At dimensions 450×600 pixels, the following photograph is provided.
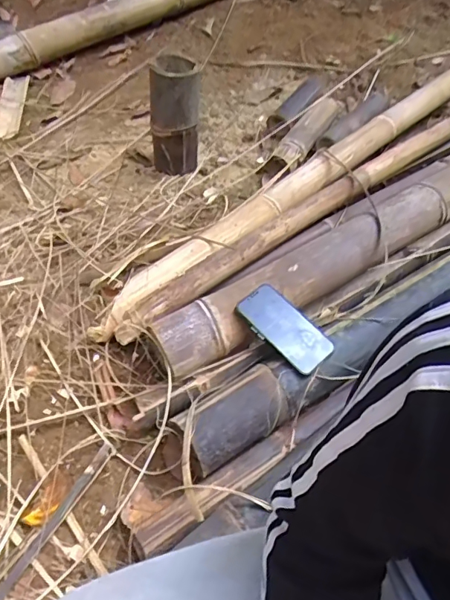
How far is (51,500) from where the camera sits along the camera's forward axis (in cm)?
62.9

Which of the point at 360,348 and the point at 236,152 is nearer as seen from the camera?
the point at 360,348

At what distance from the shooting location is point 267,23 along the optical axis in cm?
153.5

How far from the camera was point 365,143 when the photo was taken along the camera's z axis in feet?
3.396

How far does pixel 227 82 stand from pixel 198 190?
495 mm

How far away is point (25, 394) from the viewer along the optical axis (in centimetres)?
72.3

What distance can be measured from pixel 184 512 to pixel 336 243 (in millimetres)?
482

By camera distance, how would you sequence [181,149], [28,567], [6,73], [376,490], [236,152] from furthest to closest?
1. [6,73]
2. [236,152]
3. [181,149]
4. [28,567]
5. [376,490]

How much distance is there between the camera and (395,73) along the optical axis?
4.361ft

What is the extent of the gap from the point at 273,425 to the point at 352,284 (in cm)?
30.4

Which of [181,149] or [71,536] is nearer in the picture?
[71,536]

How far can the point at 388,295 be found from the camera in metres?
0.782

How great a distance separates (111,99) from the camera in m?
1.283

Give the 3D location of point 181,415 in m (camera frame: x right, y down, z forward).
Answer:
(-0.058, 0.156, 0.648)

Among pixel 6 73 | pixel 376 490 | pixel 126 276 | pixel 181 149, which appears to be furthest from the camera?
pixel 6 73

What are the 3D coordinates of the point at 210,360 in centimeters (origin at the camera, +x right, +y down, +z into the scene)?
(-2.2, 9.0, 71.3)

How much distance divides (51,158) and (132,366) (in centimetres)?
59.6

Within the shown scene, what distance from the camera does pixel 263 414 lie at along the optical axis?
2.142 feet

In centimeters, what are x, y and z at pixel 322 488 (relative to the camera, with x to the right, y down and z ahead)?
(6.4, 12.4, 31.9)

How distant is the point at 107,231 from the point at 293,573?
713 millimetres

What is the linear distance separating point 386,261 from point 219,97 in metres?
0.719

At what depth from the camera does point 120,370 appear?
2.457 ft

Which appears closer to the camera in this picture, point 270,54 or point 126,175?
point 126,175
